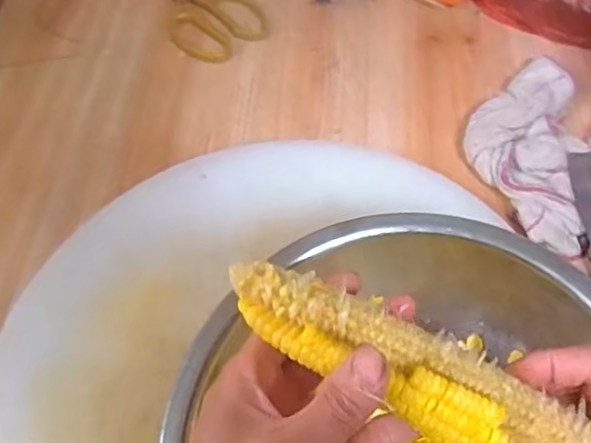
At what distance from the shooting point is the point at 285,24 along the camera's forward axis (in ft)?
2.244

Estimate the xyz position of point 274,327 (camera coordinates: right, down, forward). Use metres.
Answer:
(-0.008, 0.048, 0.276)

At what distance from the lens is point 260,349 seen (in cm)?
28.7

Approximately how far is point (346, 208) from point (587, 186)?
0.211 metres

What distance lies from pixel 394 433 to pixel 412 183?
25.4 centimetres

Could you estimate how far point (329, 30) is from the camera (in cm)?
67.2

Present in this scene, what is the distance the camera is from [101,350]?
467 mm

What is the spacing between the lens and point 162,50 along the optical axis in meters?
0.675

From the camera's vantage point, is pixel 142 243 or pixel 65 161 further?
pixel 65 161

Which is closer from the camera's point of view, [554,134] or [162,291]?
[162,291]

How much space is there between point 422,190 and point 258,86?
23.1 cm

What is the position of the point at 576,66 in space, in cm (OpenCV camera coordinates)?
(29.7, -16.4, 61.0)

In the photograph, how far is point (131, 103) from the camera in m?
0.639

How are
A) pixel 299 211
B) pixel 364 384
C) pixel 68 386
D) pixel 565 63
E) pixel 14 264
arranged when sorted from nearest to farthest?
pixel 364 384
pixel 68 386
pixel 299 211
pixel 14 264
pixel 565 63

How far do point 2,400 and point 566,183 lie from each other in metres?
0.470

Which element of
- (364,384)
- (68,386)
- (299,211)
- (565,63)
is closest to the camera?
(364,384)

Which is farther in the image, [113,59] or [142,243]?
[113,59]

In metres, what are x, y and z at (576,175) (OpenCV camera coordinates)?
(0.248, -0.041, 0.510)

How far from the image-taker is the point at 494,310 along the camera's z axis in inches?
18.88

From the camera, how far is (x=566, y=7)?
59.4 cm

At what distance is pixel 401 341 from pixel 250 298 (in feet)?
0.234

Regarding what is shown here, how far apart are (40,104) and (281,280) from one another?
470mm

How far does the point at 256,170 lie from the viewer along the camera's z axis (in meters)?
0.530
